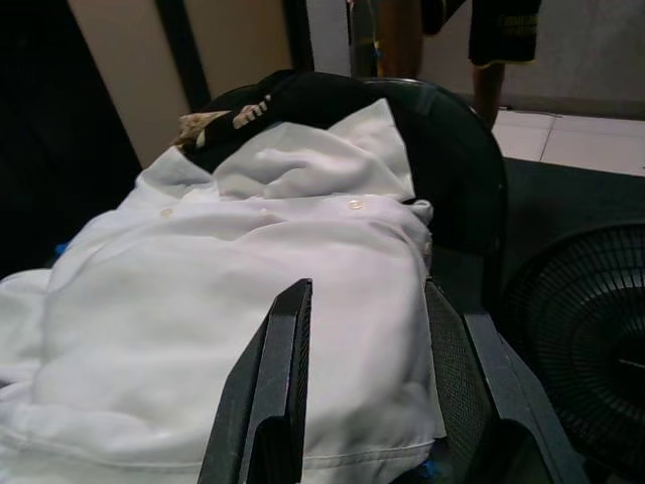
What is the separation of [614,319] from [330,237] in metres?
0.37

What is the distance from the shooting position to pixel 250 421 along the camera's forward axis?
66mm

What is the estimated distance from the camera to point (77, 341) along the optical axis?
24.4 centimetres

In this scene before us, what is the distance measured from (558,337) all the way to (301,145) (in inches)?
15.16

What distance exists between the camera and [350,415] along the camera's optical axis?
0.590 ft

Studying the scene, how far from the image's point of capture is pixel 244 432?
0.07m

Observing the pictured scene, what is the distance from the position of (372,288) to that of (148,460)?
0.516ft

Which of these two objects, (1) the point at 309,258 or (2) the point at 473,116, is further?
(2) the point at 473,116

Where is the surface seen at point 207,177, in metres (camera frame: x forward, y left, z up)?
(0.393, 0.111, 0.055)

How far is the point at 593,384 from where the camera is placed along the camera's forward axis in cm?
48.9

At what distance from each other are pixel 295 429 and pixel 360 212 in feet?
0.87

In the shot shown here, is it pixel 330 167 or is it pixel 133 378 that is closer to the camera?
pixel 133 378

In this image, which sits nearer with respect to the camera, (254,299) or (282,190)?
(254,299)

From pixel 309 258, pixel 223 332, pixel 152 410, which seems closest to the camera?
pixel 152 410

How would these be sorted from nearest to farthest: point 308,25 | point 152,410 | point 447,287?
point 447,287, point 152,410, point 308,25

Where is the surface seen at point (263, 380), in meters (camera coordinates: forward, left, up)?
(0.073, 0.011, -0.026)

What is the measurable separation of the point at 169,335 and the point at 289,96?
242 mm

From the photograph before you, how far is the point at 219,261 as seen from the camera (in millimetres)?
273

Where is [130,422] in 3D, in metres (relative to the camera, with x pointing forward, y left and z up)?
(0.188, 0.089, -0.086)

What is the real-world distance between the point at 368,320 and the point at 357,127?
19.3 centimetres

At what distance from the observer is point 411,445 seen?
0.21m

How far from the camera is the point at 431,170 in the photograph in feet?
1.19

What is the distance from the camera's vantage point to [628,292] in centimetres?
44.8
